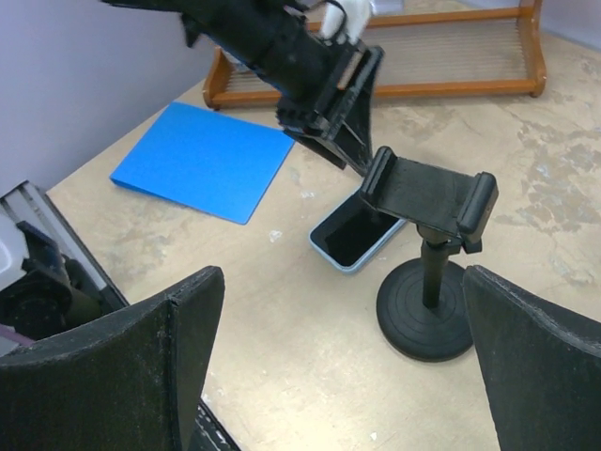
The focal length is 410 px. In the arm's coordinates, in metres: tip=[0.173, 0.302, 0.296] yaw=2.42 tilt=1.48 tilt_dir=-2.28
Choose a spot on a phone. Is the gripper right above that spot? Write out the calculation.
Phone: pixel (355, 230)
Spot straight below the gripper: (390, 412)
Gap right in the picture ≈ -0.028 m
Gap up in the picture ≈ 0.198 m
Picture right, in the arm's axes = (cos(yaw), sin(yaw)) = (cos(2.42), sin(2.42)) = (-0.751, 0.661)
Picture up, in the arm's axes = (-sin(yaw), cos(yaw)) = (-0.661, -0.751)
Move = gap right × picture right + gap up × picture up = -0.028 × (-0.751, 0.661) + 0.198 × (-0.661, -0.751) = (-0.110, -0.167) m
Goal = tip + move = (0.173, 0.302) + (-0.110, -0.167) = (0.063, 0.135) m
Length of the move = √((-0.110)² + (-0.167)²) = 0.200 m
Lined up (within 0.02 m)? 0.200 ≥ 0.02, so no
